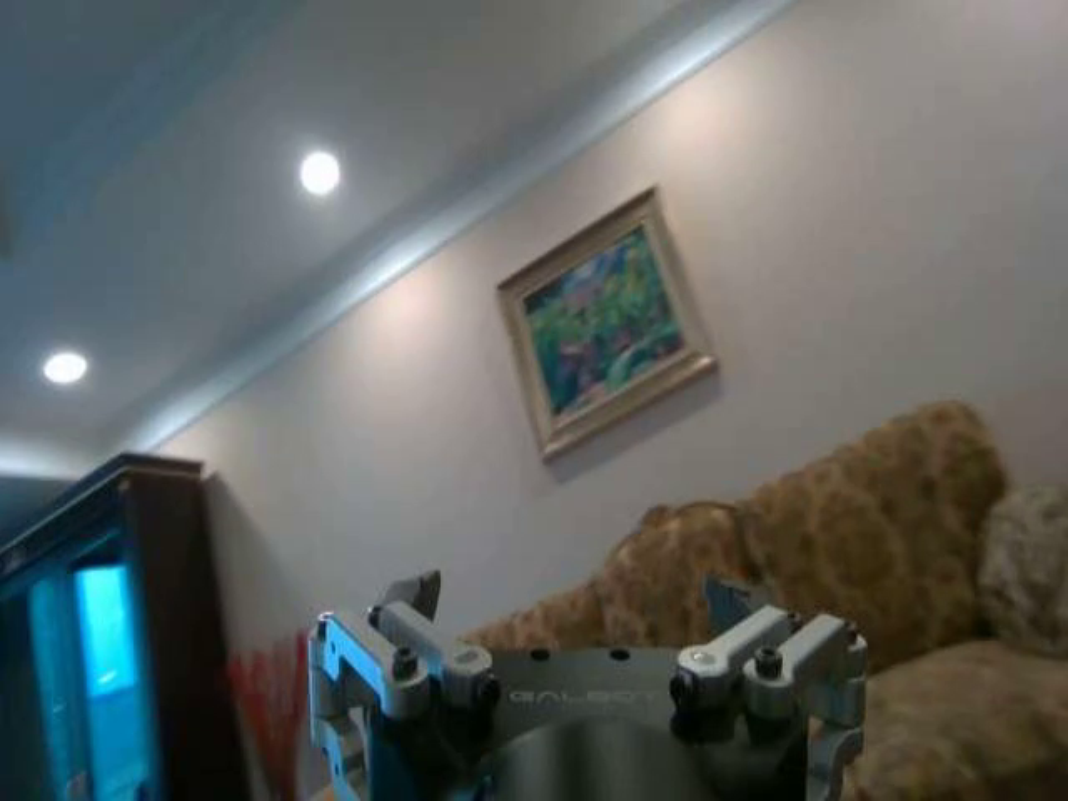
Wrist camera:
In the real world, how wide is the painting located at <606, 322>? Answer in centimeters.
approximately 77 cm
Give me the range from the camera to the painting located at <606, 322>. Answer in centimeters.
approximately 232 cm
